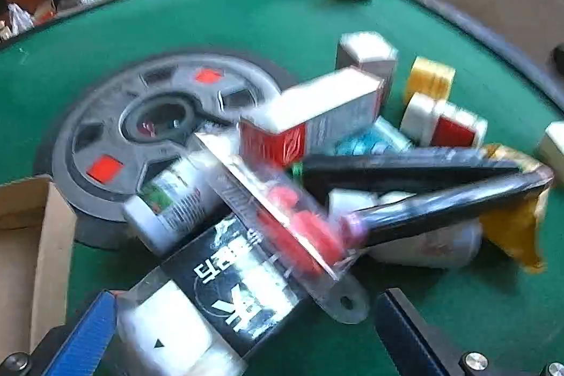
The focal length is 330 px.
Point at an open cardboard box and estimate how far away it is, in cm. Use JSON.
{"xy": [53, 255], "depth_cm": 15.1}
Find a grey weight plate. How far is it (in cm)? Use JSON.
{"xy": [151, 126], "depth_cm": 24.6}
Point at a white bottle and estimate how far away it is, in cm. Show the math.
Location: (171, 206)
Edge pixels: (137, 234), (208, 178)
Span in the image = √((208 − 137)² + (234 − 178)²) = 90 px
Actual span ≈ 4.1 cm
Distance from the camera = focal length × actual span / span in the image = 330 × 4.1 / 90 = 15.0 cm
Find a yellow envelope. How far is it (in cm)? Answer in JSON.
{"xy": [515, 233], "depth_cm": 13.9}
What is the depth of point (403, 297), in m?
0.093
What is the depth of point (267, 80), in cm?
27.1
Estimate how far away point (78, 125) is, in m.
0.260
